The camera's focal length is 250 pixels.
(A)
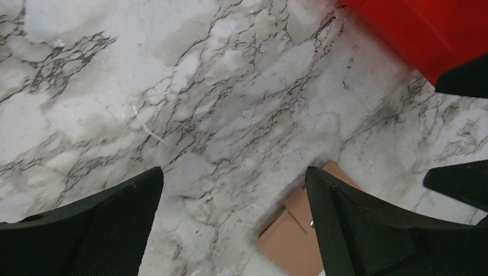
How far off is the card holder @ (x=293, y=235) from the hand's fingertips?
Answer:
~11.2 centimetres
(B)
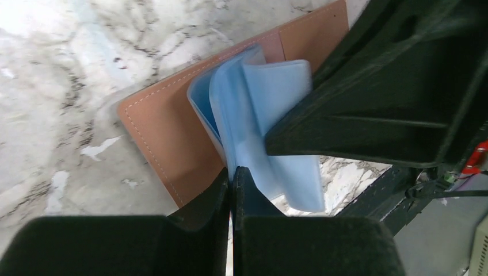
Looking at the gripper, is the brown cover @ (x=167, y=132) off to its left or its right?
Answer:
left
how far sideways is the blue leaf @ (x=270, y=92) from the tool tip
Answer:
right: 1.9 centimetres
